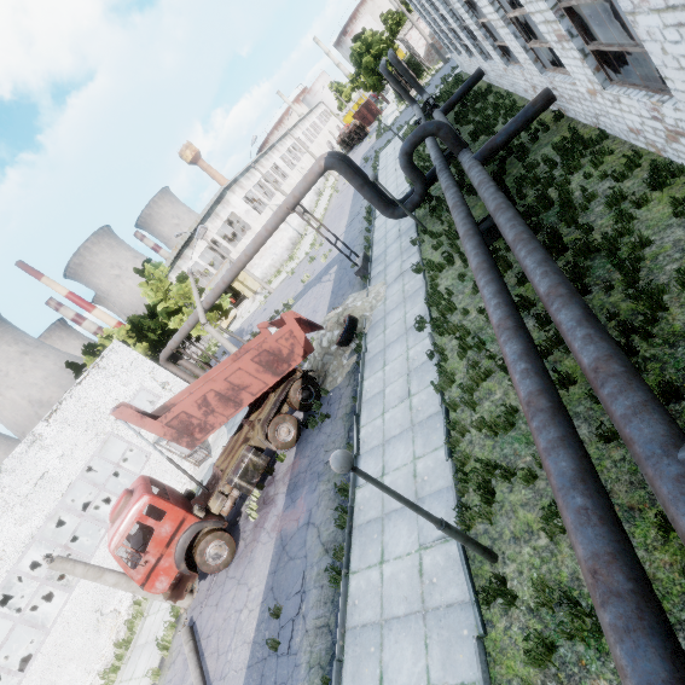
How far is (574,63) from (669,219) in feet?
14.9

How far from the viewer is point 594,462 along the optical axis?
6133 mm

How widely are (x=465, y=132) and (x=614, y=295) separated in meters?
17.2

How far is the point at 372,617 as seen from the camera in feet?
24.7

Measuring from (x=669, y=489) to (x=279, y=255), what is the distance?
139 ft

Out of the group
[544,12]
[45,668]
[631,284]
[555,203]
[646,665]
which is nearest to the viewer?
[646,665]

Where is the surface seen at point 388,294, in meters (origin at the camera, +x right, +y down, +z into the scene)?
(1.87, -2.04, 16.07)

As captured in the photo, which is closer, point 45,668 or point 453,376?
point 453,376

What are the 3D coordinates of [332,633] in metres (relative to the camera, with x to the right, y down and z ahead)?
(-0.22, 5.88, 8.02)

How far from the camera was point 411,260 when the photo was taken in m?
16.2

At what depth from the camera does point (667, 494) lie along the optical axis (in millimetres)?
4164

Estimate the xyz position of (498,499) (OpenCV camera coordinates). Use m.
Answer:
(2.72, 2.74, 6.99)

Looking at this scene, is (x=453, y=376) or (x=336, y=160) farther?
(x=336, y=160)

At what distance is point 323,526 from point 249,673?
3.51 metres

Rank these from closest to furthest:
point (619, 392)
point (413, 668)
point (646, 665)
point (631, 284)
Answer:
point (646, 665) → point (619, 392) → point (413, 668) → point (631, 284)

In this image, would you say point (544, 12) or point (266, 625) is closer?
point (544, 12)

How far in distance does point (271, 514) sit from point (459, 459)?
755 cm

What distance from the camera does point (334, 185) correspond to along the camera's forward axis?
5196 centimetres

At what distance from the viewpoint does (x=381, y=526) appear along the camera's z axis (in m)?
8.74

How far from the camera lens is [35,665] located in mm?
13973

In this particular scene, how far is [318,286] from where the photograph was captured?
25.9 metres

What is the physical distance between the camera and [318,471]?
1209 centimetres

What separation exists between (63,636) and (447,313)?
61.4 feet
